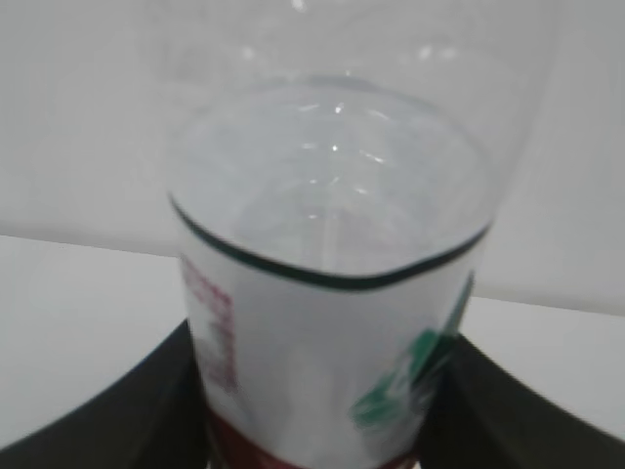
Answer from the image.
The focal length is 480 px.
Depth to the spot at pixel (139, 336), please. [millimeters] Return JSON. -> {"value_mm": 360}
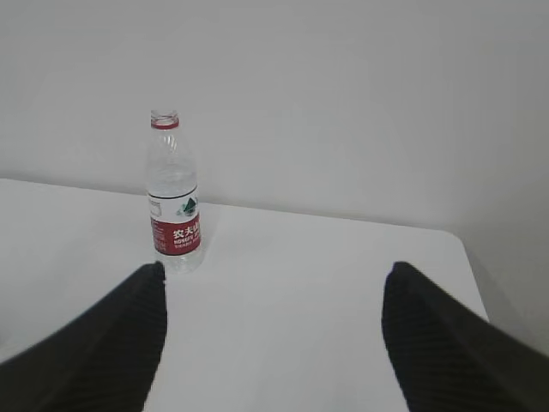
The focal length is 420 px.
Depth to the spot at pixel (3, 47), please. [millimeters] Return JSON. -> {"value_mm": 656}
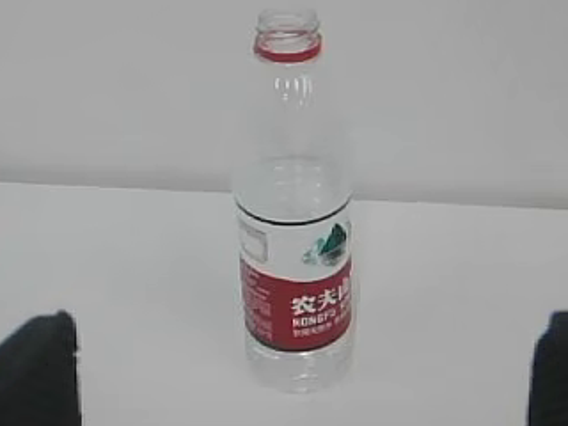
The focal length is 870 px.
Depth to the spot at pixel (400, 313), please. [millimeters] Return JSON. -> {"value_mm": 559}
